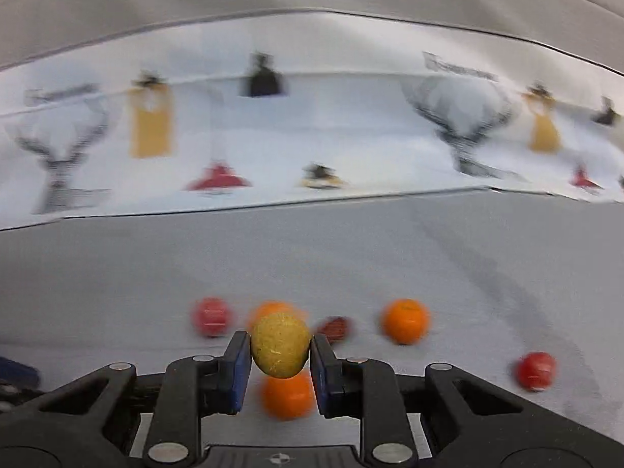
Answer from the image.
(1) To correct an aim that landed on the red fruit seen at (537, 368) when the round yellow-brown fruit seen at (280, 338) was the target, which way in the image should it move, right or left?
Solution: Left
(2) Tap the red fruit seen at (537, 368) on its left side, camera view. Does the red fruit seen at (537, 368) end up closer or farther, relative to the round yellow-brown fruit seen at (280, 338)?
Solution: Farther
